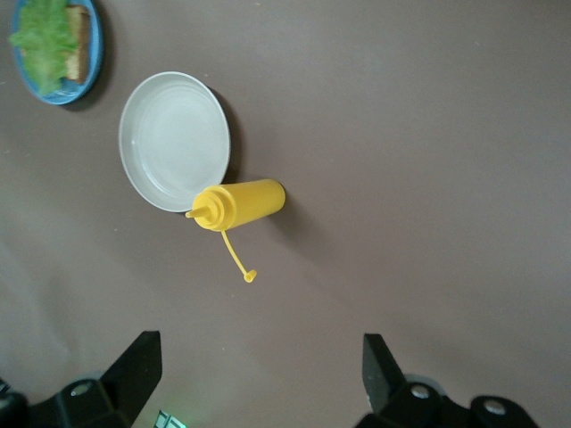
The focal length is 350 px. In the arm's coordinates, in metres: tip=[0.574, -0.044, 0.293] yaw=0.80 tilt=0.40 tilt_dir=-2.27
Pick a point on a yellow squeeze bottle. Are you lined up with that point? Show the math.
Yellow squeeze bottle: pixel (223, 207)
Where the gripper would land: (368, 231)
Offset right in the image ≈ -0.115 m
Offset up in the image ≈ 0.043 m
Image right, in the arm's axes = (cos(yaw), sin(yaw)) = (cos(0.80), sin(0.80)) = (0.697, 0.717)
Image up, in the arm's axes = (-sin(yaw), cos(yaw)) = (-0.717, 0.697)
Move = offset right × image right + offset up × image up = -0.115 × (0.697, 0.717) + 0.043 × (-0.717, 0.697) = (-0.111, -0.052) m
New position = tip + move = (0.574, -0.044) + (-0.111, -0.052) = (0.463, -0.096) m
Distance to move = √((-0.111)² + (-0.052)²) = 0.123 m
Lined up (within 0.02 m)? 0.123 ≥ 0.02, so no
